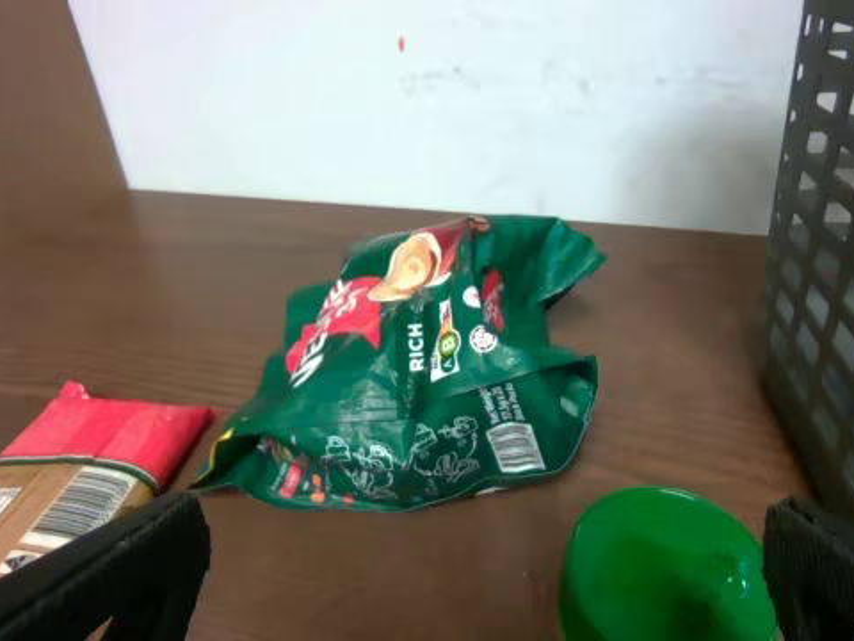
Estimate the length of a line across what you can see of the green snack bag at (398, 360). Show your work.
Physical size ≈ 15.9 cm
Edges: (392, 509), (404, 233)
Size in pixels = sqrt((404 - 392)^2 + (509 - 233)^2) = 276 px
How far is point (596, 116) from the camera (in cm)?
55.4
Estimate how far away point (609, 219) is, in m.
0.61
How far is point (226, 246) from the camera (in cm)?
56.6
